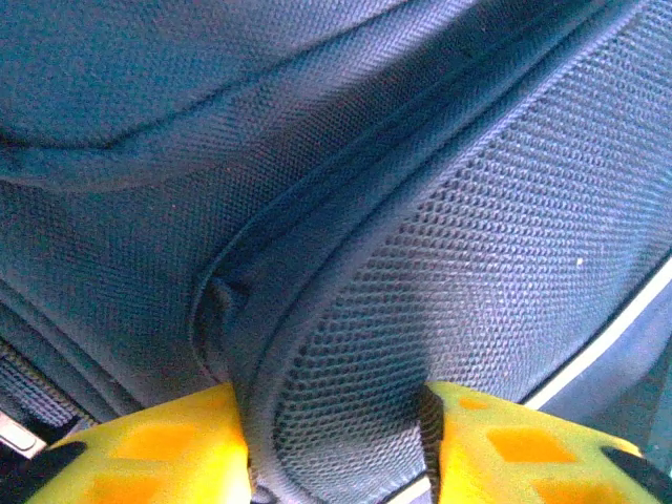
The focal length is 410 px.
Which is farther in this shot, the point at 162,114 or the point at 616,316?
the point at 616,316

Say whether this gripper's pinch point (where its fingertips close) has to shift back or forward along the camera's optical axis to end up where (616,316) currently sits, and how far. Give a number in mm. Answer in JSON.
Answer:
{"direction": "forward", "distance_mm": 39}

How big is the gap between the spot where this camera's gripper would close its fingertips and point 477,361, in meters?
0.03

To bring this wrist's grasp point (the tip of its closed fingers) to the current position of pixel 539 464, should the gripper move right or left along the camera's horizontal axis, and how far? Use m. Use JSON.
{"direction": "right", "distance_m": 0.028}

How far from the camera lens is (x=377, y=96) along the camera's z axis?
84mm

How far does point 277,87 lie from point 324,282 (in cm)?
3.8

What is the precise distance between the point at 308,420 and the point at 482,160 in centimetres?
5.8

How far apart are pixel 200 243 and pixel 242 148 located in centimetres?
2.2

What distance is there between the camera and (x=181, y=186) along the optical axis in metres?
0.08

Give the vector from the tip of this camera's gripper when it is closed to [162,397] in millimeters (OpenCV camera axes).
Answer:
(-44, 2, 6)

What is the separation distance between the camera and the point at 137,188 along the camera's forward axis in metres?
0.08

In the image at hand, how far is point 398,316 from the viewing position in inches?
3.06

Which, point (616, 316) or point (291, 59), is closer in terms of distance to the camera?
point (291, 59)

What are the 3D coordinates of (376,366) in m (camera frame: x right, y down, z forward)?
(0.008, 0.022, 0.079)

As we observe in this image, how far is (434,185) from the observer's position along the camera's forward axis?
0.240ft

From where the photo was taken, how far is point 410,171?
2.91 inches

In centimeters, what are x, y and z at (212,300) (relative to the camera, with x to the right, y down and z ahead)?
(-2.6, 1.1, 8.7)

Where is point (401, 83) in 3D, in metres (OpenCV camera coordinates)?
(0.014, -0.035, 0.085)

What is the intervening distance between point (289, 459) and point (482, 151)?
6.8 cm

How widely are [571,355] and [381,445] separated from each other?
0.07 metres

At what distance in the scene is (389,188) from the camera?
0.07 metres

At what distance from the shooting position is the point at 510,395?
111 millimetres

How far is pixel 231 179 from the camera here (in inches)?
3.22

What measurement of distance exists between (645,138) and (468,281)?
64 mm
